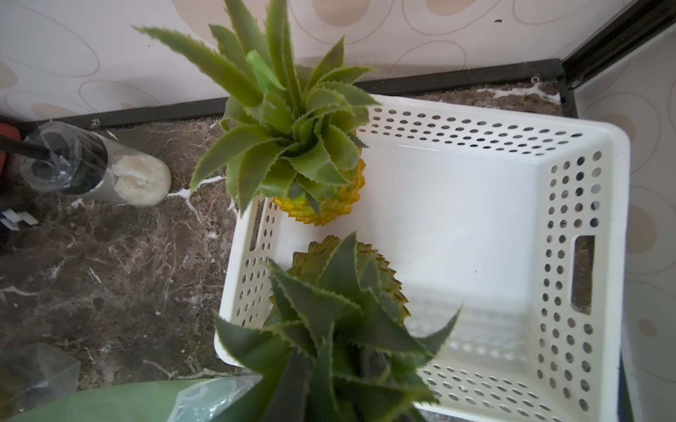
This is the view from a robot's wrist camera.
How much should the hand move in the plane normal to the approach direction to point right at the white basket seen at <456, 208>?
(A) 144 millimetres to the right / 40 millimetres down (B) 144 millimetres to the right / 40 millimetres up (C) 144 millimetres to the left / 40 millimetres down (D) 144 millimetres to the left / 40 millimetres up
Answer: A
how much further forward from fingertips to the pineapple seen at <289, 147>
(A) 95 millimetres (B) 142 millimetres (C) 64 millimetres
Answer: C
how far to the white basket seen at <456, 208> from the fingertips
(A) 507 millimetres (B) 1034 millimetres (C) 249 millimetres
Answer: C
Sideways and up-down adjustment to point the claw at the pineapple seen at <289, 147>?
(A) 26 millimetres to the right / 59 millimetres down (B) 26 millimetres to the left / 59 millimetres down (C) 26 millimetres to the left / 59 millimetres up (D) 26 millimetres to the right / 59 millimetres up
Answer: C
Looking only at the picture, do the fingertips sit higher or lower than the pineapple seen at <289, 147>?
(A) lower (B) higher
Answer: A
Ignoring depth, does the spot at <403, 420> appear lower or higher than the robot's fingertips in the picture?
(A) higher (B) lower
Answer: B
